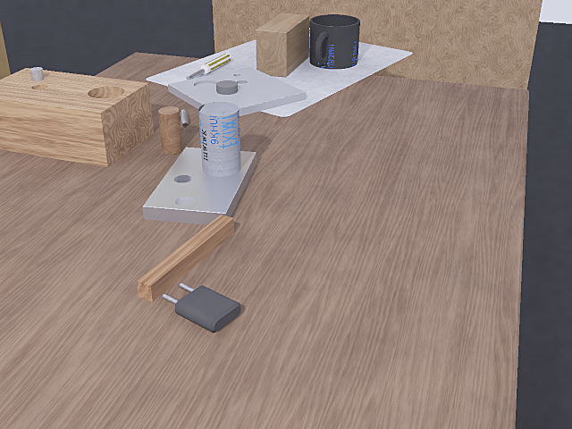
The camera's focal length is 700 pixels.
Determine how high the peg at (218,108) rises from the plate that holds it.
3 inches
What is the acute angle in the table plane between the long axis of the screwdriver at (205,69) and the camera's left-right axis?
63 deg
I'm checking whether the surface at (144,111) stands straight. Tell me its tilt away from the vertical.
0 deg
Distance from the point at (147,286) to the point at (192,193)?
6 inches
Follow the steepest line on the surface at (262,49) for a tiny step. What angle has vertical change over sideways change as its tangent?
90 deg
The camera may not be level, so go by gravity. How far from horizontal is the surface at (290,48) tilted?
90 deg
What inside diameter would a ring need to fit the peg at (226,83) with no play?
1 inch
